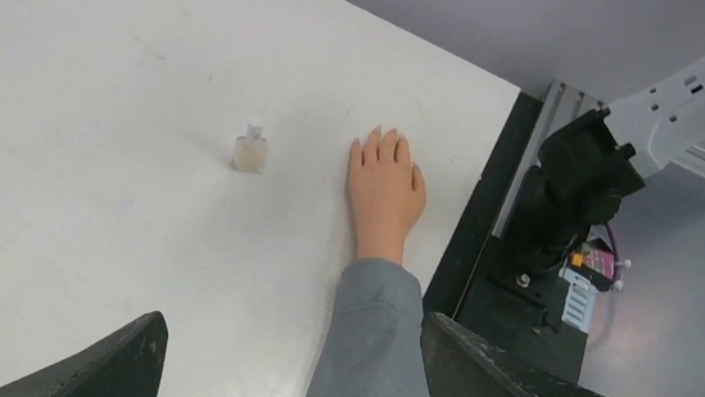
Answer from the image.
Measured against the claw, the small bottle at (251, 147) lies left.
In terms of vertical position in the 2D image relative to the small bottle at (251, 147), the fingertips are further down.
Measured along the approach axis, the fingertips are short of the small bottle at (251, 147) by 34.9 centimetres.
